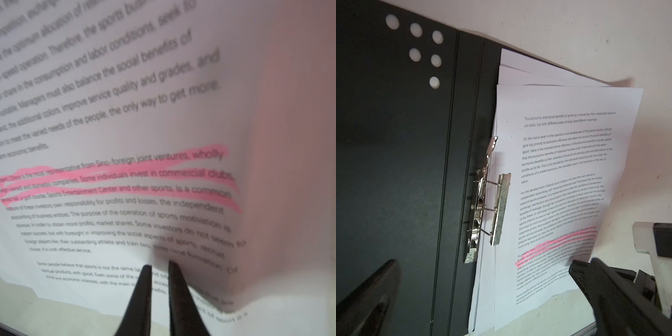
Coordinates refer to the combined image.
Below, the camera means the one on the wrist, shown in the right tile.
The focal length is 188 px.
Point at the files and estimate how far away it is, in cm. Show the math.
Position in the image: (554, 174)
Endpoints: (543, 301), (572, 72)
Span in pixels = sqrt((572 - 543)**2 + (301 - 72)**2) = 231 px
Real span ~ 31.2 cm
Depth = focal length * real span / span in pixels = 188 * 31.2 / 231 = 25.4 cm
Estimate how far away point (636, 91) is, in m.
0.257
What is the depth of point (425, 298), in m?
0.195
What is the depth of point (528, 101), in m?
0.187
